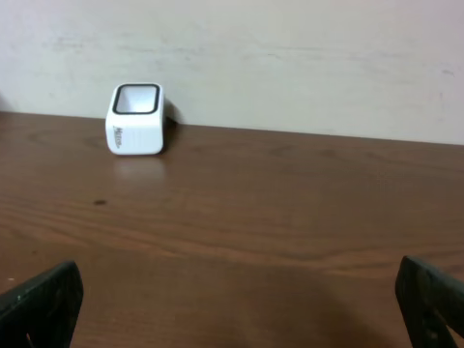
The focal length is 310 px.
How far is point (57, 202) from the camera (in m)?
0.40
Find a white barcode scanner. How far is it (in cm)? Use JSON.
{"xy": [134, 117], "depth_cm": 48.0}
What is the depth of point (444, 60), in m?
0.51
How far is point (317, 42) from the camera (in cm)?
51.8
